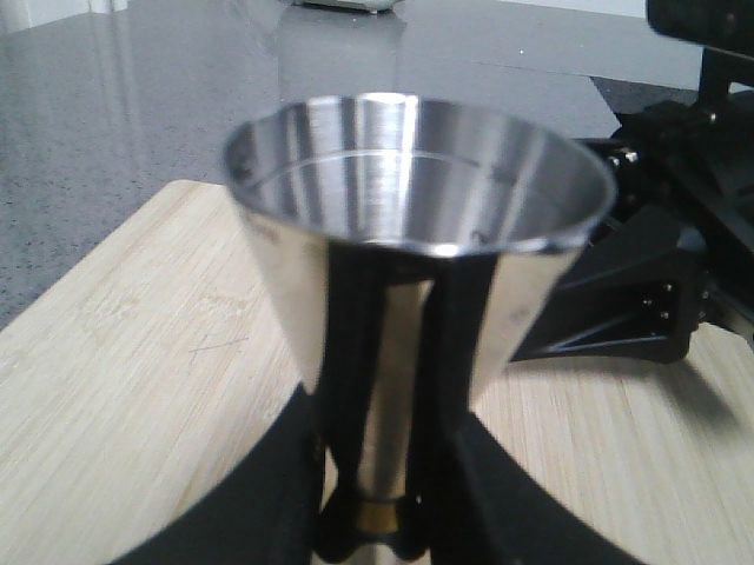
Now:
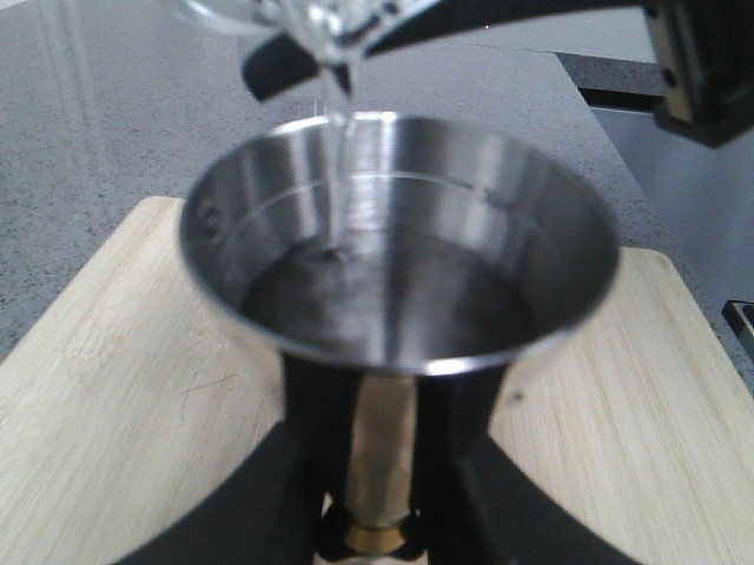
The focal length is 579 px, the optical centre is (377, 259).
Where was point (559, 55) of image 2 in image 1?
[593, 79]
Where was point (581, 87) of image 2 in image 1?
[617, 112]
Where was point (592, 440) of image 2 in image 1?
[603, 422]
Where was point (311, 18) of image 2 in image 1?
moved
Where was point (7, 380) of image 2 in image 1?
[24, 329]
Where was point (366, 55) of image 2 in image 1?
moved
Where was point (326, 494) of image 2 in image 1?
moved
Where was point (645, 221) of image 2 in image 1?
hidden
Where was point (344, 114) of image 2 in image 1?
moved
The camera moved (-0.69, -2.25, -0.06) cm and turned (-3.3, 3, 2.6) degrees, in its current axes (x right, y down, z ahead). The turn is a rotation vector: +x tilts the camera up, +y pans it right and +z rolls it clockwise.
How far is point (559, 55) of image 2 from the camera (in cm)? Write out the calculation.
Match in image 1: (593, 79)
Lens distortion: small
Corrected for the turn = (593, 79) rotated by (3.3, -3, -2.6) degrees = (554, 36)
Shift in y = 36 - 55 = -19 px
Pixels from centre = 36 - 259 = -223 px
Depth = (focal length · move down - pixels from centre · move ahead) / shift = (579 · (-2.25) - (-223) · (-0.06)) / (-19) = (-1302.75 - 13.38) / (-19) = -1316.13 / (-19) = 69.3 cm
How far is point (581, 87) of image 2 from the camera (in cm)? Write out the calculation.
Match in image 1: (617, 112)
Lens distortion: small
Corrected for the turn = (617, 112) rotated by (3.3, -3, -2.6) degrees = (578, 69)
Shift in y = 69 - 87 = -18 px
Pixels from centre = 69 - 259 = -190 px
Depth = (focal length · move down - pixels from centre · move ahead) / shift = (579 · (-2.25) - (-190) · (-0.06)) / (-18) = (-1302.75 - 11.4) / (-18) = -1314.15 / (-18) = 73.0 cm
